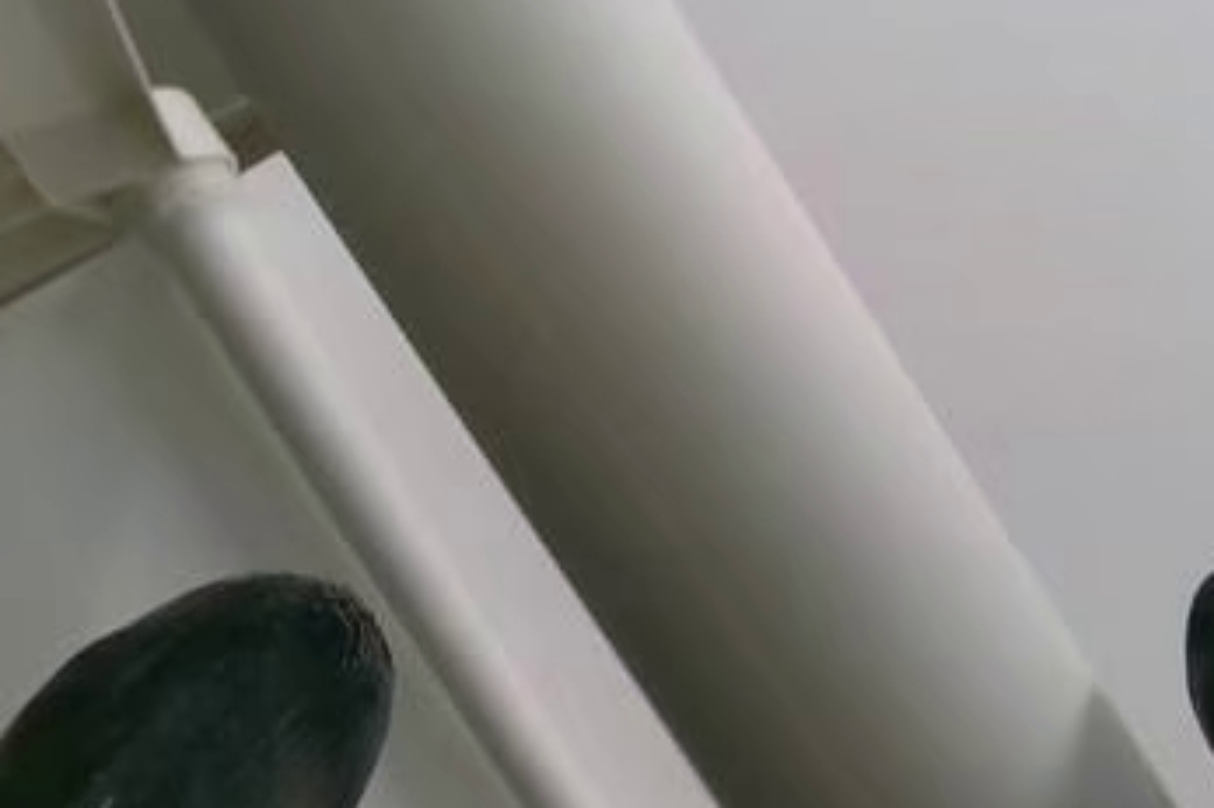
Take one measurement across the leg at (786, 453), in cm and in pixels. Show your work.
Actual span ≈ 2.4 cm
Opposite edges: (579, 590), (903, 377)
Span in the image = √((903 − 579)² + (590 − 377)²) = 388 px
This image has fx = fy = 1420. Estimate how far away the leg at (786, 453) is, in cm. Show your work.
Depth = focal length × actual span / span in the image = 1420 × 2.4 / 388 = 8.8 cm
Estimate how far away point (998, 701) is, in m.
0.09
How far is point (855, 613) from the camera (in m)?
0.08
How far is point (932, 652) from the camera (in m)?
0.08
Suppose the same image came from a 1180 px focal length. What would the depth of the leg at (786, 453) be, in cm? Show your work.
Depth = focal length × actual span / span in the image = 1180 × 2.4 / 388 = 7.3 cm
